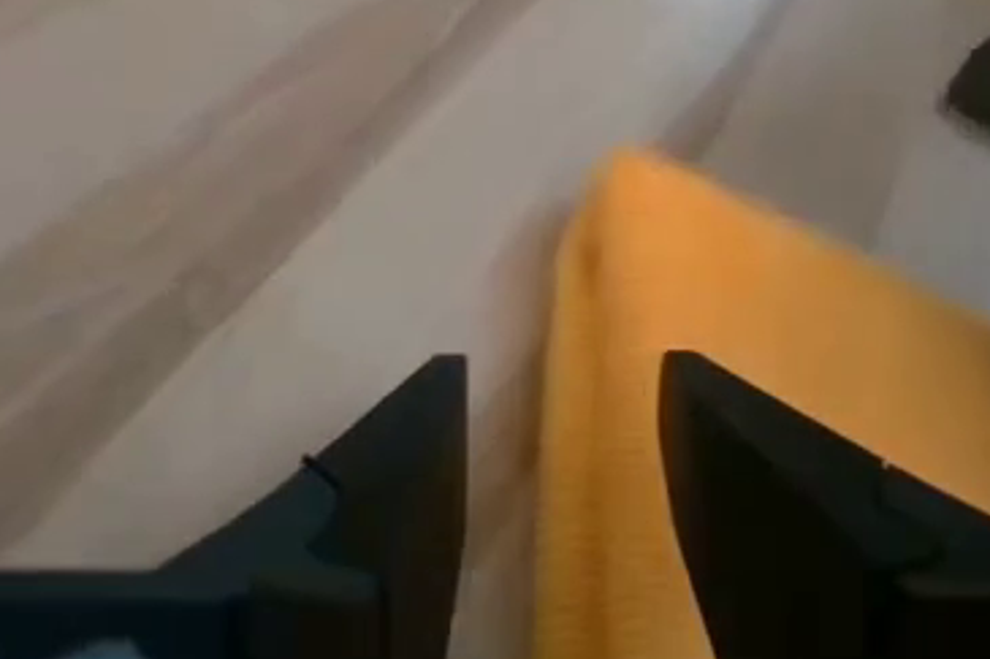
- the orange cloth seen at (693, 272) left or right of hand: right
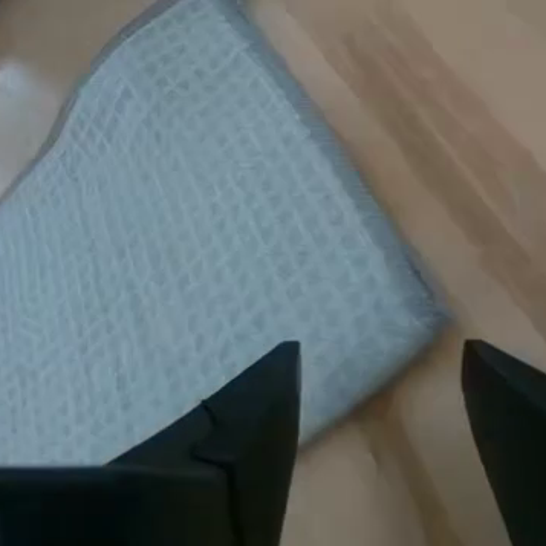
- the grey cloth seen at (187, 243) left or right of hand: left
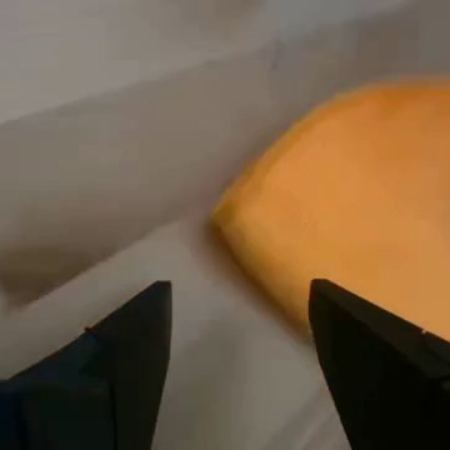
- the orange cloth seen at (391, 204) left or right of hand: right
